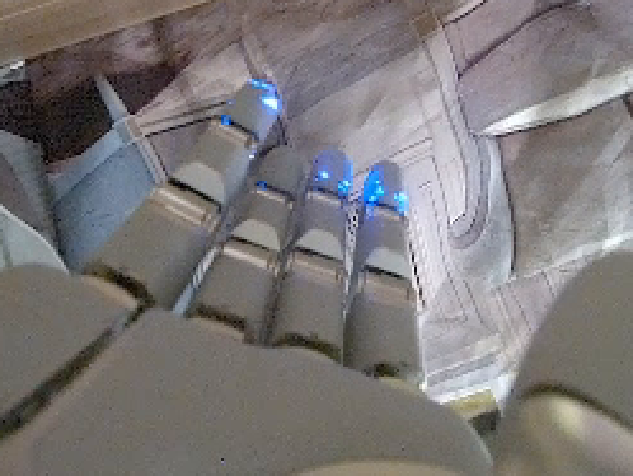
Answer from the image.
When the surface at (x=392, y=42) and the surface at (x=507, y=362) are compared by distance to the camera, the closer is the surface at (x=392, y=42).
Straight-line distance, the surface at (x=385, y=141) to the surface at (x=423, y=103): 5.6 centimeters.
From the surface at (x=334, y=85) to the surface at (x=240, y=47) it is 11.1 centimeters.
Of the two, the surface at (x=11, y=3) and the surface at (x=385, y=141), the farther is the surface at (x=385, y=141).
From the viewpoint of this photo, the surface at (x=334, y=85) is 60.5 centimeters away.
